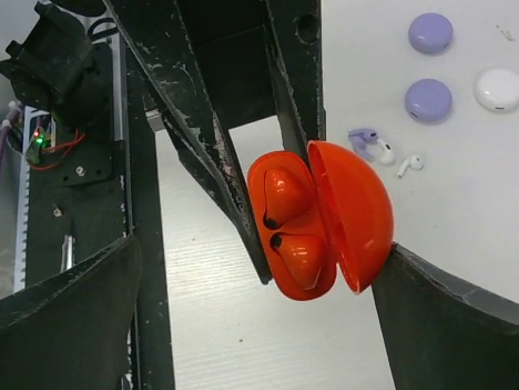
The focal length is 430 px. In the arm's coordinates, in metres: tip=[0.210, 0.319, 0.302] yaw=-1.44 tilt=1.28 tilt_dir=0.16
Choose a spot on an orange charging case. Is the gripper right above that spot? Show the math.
Orange charging case: pixel (324, 216)
Going straight down, the gripper lands at: (254, 244)
Offset right in the picture ≈ 0.024 m
Offset up in the picture ≈ 0.003 m
Picture right, in the arm's axes = (cos(yaw), sin(yaw)) = (cos(-1.44), sin(-1.44)) = (0.130, -0.991)
Picture up, in the arm's axes = (-sin(yaw), cos(yaw)) = (0.991, 0.130)
Move = offset right × picture right + offset up × picture up = 0.024 × (0.130, -0.991) + 0.003 × (0.991, 0.130) = (0.006, -0.023) m
Goal = tip + move = (0.210, 0.319) + (0.006, -0.023) = (0.216, 0.296) m
Length of the move = √(0.006² + (-0.023)²) = 0.024 m
Lined up (within 0.02 m)? 0.024 ≥ 0.02, so no
